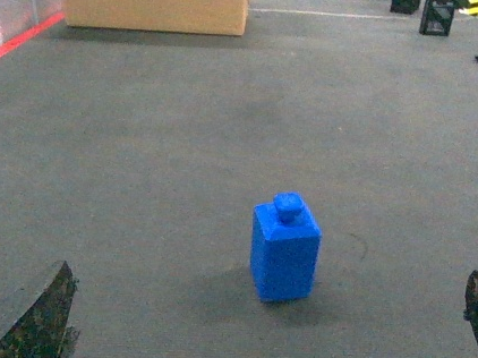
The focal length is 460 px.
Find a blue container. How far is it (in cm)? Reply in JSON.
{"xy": [286, 231], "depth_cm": 35.8}
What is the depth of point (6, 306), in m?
0.083
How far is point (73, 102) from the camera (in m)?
0.755
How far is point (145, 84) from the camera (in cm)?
83.7
